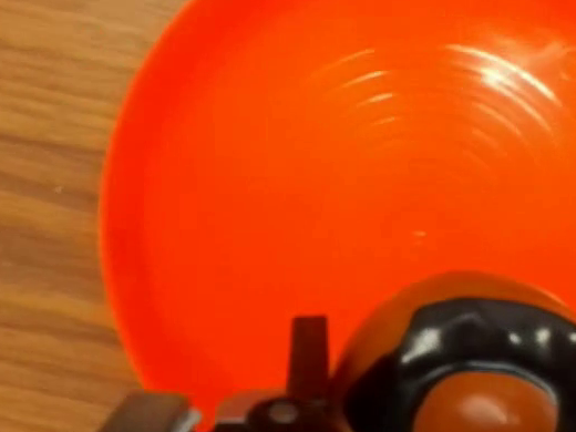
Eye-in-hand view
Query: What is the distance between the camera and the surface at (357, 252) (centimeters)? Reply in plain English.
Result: The range from the camera to the surface at (357, 252) is 24.9 centimeters.
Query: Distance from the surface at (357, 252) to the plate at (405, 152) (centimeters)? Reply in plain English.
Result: The actual distance between the plate at (405, 152) and the surface at (357, 252) is close to 3.4 centimeters.
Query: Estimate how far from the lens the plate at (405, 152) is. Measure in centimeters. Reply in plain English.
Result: In this image, the depth of the plate at (405, 152) is roughly 24.5 centimeters.
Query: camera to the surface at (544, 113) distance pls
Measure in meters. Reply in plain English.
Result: Measured from the camera, the surface at (544, 113) is 0.239 meters away.
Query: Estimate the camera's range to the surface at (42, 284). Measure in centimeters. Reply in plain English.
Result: The camera is separated from the surface at (42, 284) by 26.5 centimeters.
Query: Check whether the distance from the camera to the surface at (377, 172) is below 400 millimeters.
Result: Yes
